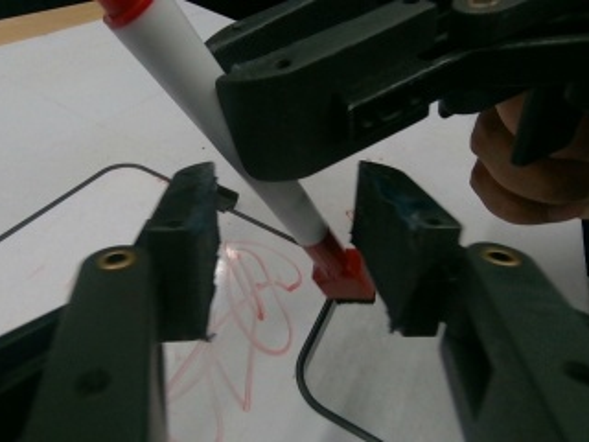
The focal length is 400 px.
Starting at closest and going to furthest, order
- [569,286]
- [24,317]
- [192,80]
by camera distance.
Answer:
[192,80], [24,317], [569,286]

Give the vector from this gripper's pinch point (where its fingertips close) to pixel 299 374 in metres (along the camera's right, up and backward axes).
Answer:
(0.005, -0.072, -0.067)

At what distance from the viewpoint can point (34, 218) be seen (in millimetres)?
205

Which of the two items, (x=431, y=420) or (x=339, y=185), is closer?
(x=431, y=420)

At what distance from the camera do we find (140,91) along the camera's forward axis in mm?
329

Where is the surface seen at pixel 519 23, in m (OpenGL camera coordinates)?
(0.041, 0.036, -0.076)

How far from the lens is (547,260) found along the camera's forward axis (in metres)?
0.278

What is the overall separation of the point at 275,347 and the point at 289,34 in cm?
13.7

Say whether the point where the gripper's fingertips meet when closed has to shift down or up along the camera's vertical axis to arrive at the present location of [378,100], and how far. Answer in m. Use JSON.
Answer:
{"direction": "up", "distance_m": 0.018}

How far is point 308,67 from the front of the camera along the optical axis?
2.66 inches

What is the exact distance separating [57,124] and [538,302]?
11.99 inches

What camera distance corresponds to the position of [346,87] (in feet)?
0.243

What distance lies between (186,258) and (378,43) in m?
0.052

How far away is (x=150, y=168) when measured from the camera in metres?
0.259

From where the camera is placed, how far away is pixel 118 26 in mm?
60

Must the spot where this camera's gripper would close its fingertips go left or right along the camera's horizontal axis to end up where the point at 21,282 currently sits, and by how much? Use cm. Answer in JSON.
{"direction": "left", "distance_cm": 12.4}

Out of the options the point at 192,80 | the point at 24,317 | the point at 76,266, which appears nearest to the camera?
the point at 192,80

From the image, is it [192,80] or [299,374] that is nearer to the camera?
[192,80]

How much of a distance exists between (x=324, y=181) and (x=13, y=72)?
0.269 metres

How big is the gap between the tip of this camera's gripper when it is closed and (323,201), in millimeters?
167

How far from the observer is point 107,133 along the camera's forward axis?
0.908ft

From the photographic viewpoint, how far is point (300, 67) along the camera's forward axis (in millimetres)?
67

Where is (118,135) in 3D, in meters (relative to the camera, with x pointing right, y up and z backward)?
(-0.126, 0.062, -0.278)

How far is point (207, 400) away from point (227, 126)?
125 millimetres

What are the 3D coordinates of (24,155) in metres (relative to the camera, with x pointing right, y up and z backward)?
(-0.173, 0.042, -0.242)

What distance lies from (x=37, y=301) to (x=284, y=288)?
0.116 meters

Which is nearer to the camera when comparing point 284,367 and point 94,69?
point 284,367
